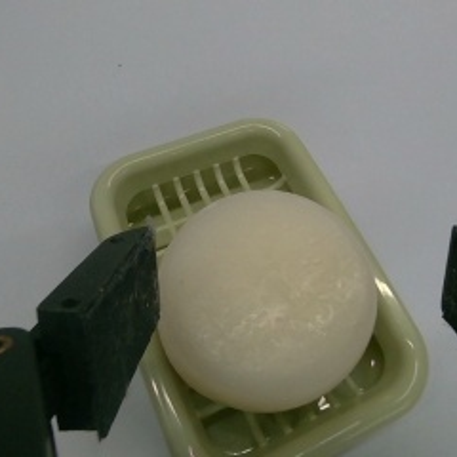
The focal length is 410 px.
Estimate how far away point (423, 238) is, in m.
0.18
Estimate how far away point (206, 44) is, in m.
0.23
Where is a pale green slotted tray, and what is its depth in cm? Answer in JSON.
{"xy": [246, 157], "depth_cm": 17.3}
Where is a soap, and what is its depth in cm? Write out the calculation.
Position in the image: (269, 290)
Edges: (267, 191), (267, 412)
Size in pixels = 412 - 191 = 221 px
Actual size: about 6.4 cm
Distance from the camera = focal length * actual size / size in pixels = 410 * 6.4 / 221 = 11.9 cm
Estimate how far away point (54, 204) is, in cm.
18.1
